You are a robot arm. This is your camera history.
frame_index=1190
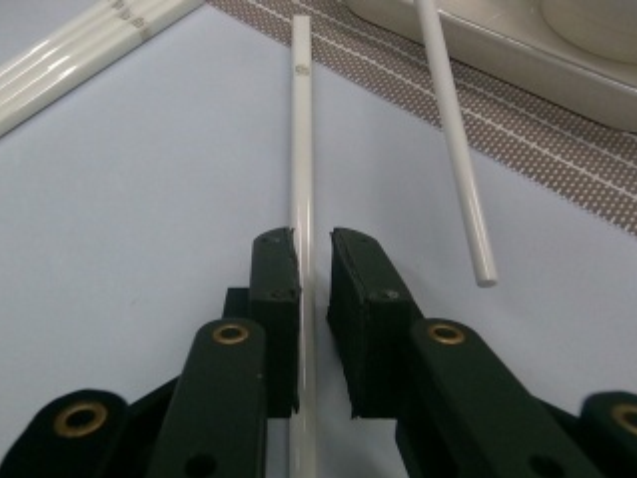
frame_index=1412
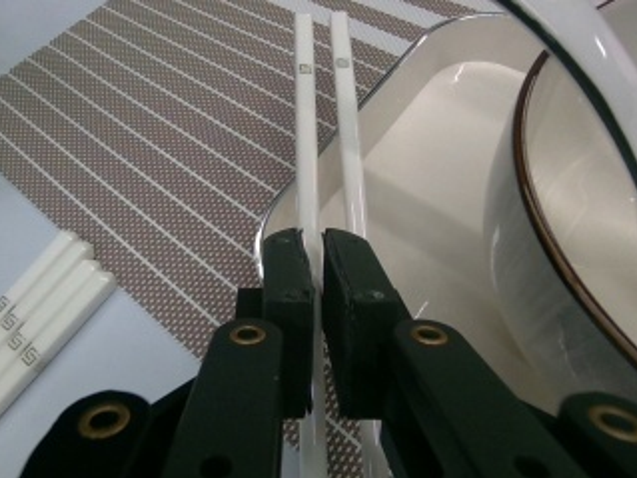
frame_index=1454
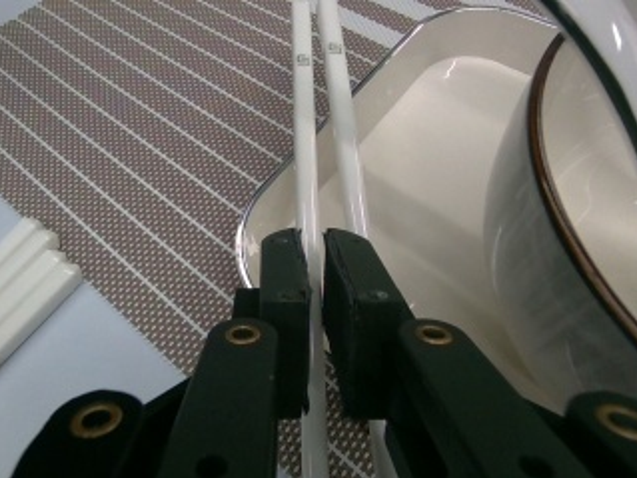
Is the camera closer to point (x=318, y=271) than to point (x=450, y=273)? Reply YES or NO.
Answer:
YES.
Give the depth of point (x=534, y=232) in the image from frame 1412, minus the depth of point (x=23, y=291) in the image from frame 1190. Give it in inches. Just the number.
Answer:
-1.3
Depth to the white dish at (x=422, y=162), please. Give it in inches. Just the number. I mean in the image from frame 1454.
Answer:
6.1
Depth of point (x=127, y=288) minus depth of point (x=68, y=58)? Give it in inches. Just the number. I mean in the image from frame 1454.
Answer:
-2.0
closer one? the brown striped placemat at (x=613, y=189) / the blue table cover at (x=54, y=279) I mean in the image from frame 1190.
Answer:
blue table cover
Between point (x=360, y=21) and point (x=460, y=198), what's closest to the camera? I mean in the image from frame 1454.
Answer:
point (x=460, y=198)
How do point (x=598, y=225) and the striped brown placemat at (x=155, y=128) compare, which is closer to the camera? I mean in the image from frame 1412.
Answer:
point (x=598, y=225)
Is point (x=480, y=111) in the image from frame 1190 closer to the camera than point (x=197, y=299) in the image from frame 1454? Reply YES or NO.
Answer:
NO.
